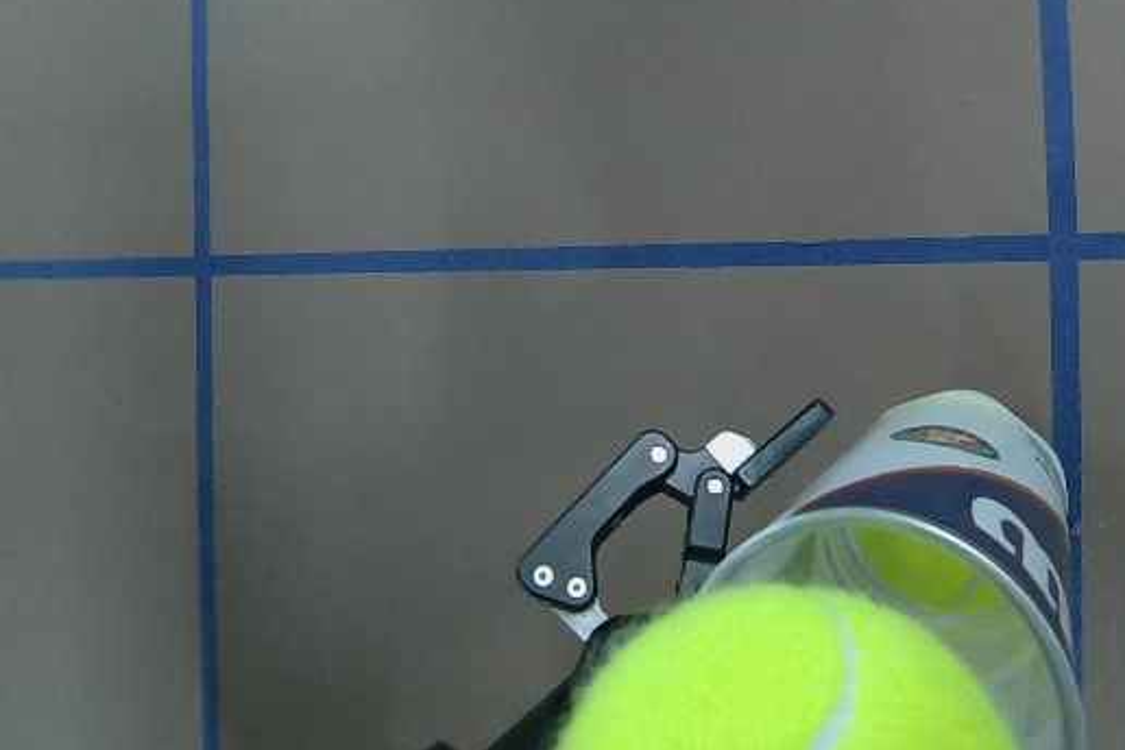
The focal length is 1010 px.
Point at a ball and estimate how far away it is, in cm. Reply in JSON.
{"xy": [757, 685], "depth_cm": 12.3}
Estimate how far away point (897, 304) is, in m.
0.390
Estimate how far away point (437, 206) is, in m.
0.457
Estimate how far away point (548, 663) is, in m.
0.439
